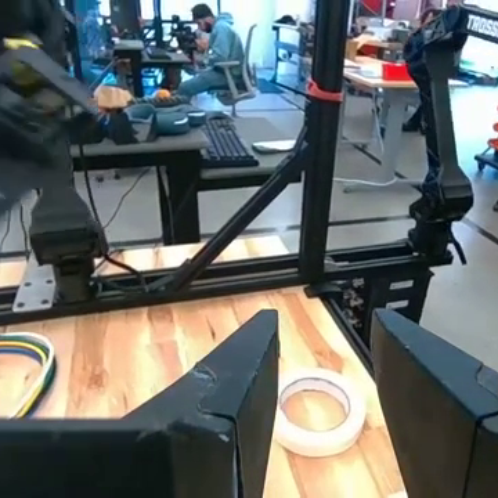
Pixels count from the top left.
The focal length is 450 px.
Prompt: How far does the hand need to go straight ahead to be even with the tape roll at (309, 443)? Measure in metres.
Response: 0.269 m

